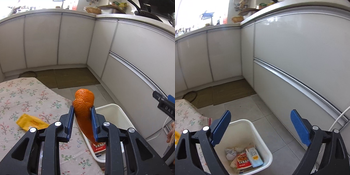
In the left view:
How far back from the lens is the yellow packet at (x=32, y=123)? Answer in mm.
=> around 230 mm
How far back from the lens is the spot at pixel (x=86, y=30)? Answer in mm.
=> around 810 mm
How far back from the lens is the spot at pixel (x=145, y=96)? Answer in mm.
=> around 443 mm
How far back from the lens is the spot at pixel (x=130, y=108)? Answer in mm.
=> around 559 mm
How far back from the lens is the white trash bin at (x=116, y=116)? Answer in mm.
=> around 400 mm
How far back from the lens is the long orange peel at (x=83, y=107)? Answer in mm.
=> around 107 mm
